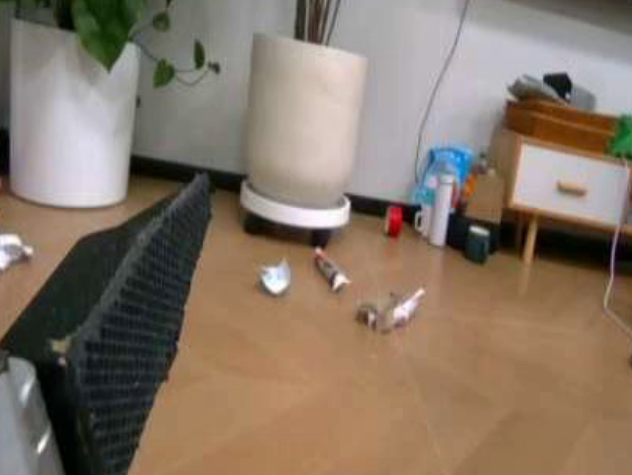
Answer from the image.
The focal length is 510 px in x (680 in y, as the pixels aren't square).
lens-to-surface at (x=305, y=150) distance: 1.60 m
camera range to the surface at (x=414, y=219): 2.15 m
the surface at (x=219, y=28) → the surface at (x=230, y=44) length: 0.06 m
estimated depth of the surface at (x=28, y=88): 1.56 m
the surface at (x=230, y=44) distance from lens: 2.05 m
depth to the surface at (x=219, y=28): 2.03 m
